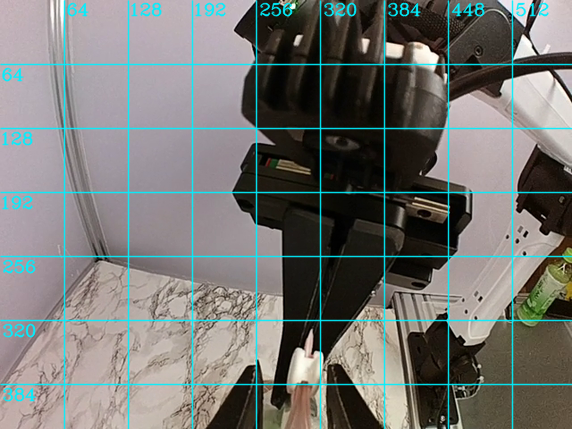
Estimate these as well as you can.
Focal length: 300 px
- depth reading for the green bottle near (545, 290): 19.3 inches.
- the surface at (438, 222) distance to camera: 4.7 inches.
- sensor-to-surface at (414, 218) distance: 4.9 inches.
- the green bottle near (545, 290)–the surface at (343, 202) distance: 26.7 inches.
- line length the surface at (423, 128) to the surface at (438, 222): 3.6 inches.
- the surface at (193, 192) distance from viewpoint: 22.0 inches.
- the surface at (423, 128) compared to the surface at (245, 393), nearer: The surface at (423, 128).
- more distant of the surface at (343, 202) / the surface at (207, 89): The surface at (207, 89).
